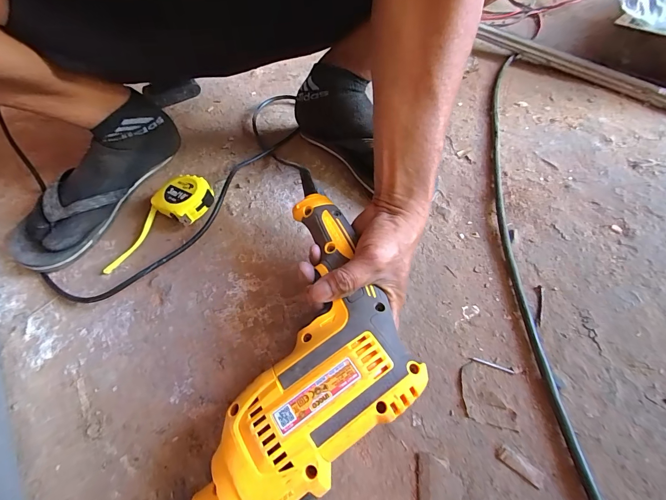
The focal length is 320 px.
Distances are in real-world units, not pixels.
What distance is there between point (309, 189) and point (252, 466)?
246mm

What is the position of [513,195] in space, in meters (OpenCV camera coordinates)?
(0.231, -0.070, 0.408)

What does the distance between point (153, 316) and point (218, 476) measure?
0.629 ft

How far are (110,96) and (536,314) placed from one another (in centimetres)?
51.8

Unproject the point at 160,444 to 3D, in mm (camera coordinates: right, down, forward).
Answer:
(-146, 164, 270)

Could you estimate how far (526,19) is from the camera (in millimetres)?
701

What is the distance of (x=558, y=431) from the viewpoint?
262 millimetres

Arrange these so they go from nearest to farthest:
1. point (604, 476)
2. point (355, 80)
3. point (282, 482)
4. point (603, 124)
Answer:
point (282, 482) < point (604, 476) < point (355, 80) < point (603, 124)

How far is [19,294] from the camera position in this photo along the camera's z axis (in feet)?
1.19

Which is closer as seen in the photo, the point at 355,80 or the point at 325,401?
the point at 325,401

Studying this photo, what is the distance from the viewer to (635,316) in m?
0.31

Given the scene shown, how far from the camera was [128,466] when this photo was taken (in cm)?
26.3

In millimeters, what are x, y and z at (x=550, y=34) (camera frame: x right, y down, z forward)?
(486, -480, 711)

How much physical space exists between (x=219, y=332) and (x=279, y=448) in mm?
151

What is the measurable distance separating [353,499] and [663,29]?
0.77 metres

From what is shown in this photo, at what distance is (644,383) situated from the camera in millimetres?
281

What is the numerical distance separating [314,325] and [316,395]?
0.06 metres

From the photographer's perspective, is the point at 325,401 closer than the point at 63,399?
Yes

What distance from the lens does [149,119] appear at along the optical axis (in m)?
0.41

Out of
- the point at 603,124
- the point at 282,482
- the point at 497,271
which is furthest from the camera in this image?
the point at 603,124

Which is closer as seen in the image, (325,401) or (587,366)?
(325,401)

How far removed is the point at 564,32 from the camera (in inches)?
27.27

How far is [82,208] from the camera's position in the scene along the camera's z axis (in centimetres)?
38.1
